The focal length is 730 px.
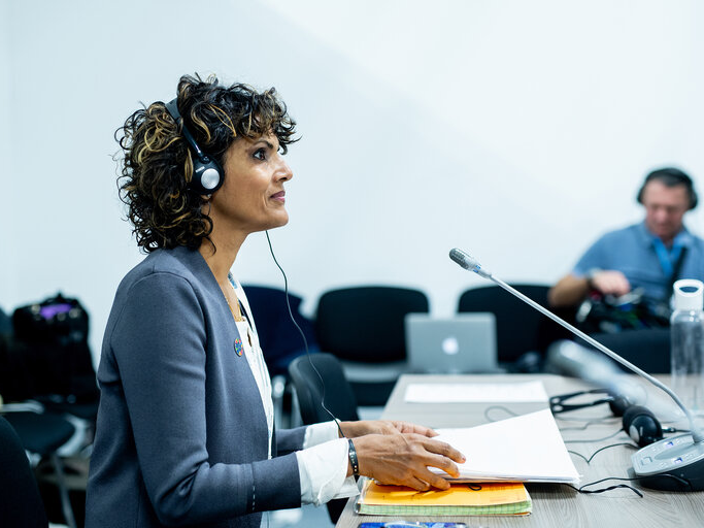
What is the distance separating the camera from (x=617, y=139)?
3947mm

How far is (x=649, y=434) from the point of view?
4.58 feet

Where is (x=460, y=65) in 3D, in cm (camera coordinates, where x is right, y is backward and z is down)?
(60, -405, -109)

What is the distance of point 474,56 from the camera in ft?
13.2

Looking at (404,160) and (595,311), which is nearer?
(595,311)

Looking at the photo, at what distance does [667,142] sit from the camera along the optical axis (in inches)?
154

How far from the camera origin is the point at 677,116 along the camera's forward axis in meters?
3.89

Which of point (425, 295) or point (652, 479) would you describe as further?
point (425, 295)

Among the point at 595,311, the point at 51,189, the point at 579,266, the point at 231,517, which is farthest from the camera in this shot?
the point at 51,189

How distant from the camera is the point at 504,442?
131 centimetres

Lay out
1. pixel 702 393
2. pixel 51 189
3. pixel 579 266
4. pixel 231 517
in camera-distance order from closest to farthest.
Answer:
pixel 231 517 → pixel 702 393 → pixel 579 266 → pixel 51 189

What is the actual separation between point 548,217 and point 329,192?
1222 millimetres

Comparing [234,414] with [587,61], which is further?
[587,61]

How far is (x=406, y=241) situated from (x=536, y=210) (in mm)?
730

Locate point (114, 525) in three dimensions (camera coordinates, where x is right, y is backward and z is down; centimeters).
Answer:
(-36, -111, 39)

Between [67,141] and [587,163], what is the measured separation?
2939 mm

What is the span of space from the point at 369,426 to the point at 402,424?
6 centimetres

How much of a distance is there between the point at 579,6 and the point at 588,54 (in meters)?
0.26

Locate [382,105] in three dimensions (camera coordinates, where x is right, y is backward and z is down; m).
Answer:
(0.17, -4.11, -0.89)

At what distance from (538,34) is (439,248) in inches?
50.0

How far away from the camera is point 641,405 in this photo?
156 cm

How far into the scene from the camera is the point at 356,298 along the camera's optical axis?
3.90 meters

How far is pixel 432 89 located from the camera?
4087 mm
